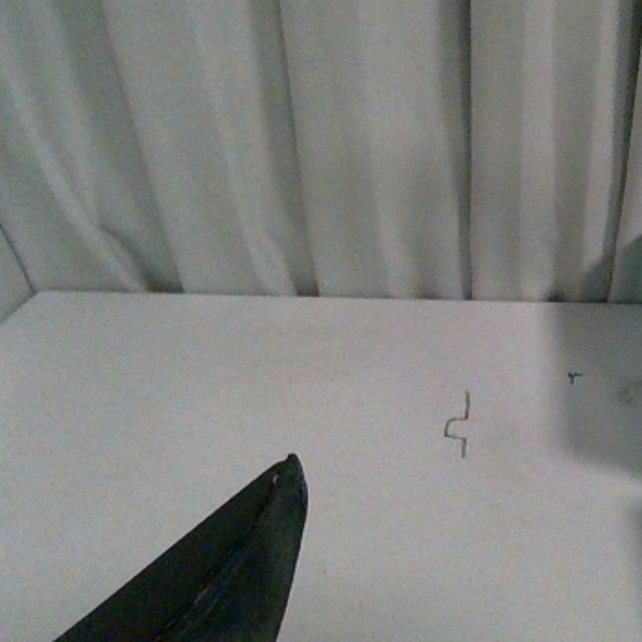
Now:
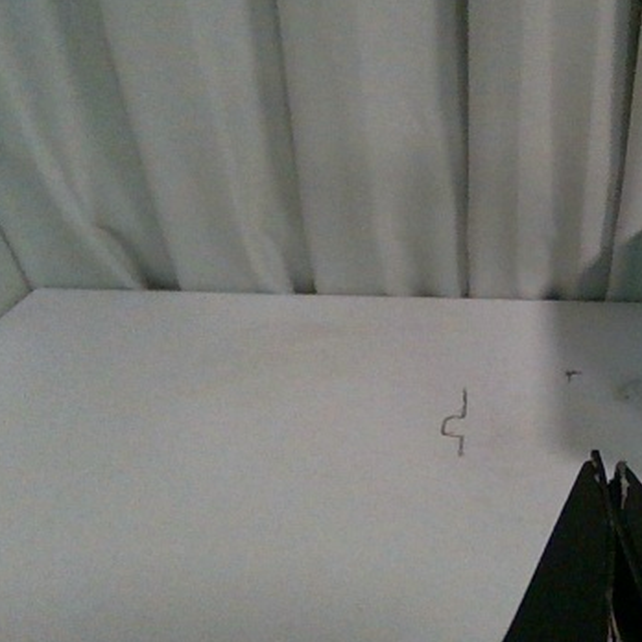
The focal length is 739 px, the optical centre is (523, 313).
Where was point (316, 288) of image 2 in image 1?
[319, 290]
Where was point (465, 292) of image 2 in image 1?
[468, 294]
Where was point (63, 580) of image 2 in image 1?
[66, 582]
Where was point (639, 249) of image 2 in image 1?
[641, 252]
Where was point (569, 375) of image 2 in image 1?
[571, 377]
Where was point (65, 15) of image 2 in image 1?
[68, 17]
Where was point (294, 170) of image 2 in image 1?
[296, 172]
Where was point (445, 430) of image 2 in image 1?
[448, 432]
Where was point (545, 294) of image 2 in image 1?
[547, 296]
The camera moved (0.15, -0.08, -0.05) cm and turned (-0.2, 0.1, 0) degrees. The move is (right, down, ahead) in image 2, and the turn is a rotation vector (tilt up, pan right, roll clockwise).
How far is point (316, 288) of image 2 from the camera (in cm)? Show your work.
In image 1: (319, 290)
Lens distortion: small
With the camera's turn undone = (319, 290) rotated by (0.2, -0.1, 0) degrees = (318, 287)
Shift in x = 318 - 316 = 2 px, too small to triangulate
Depth by eye ≈ 64.5 cm
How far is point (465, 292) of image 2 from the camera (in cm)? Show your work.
In image 1: (468, 294)
Lens distortion: small
With the camera's turn undone = (468, 294) rotated by (0.2, -0.1, 0) degrees = (467, 291)
Shift in x = 467 - 465 = 2 px, too small to triangulate
Depth by eye ≈ 64.6 cm
